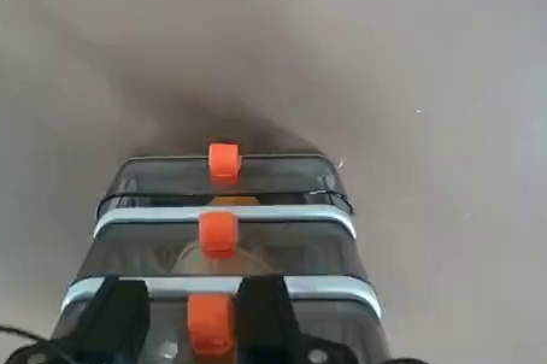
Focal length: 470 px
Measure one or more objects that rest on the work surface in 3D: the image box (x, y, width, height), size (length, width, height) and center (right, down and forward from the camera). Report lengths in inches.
1. clear plastic container: [96, 154, 256, 64]; [4.9, 0.4, 1.8]; [-1.0, -0.1, 10.0] in

